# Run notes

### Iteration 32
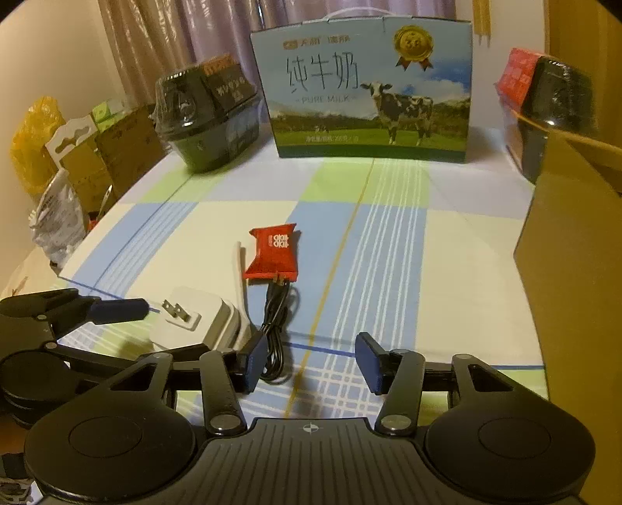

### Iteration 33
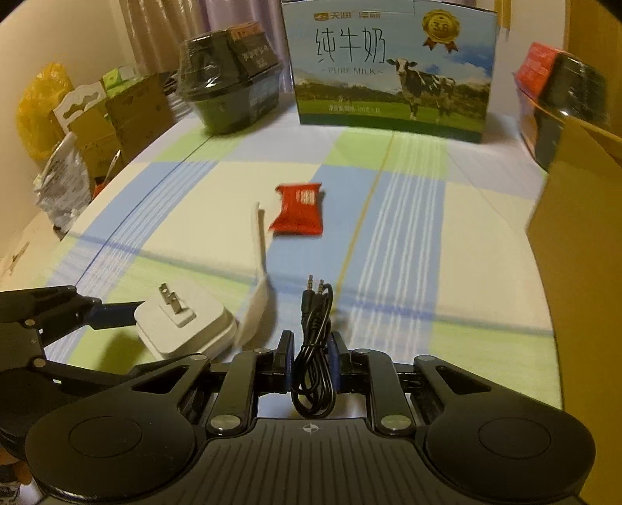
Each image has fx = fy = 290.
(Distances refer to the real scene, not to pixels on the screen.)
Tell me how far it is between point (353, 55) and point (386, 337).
337mm
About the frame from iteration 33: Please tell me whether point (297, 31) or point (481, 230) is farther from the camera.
point (297, 31)
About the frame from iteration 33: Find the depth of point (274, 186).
312mm
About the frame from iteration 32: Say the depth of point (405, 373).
81mm
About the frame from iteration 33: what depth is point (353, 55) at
297mm
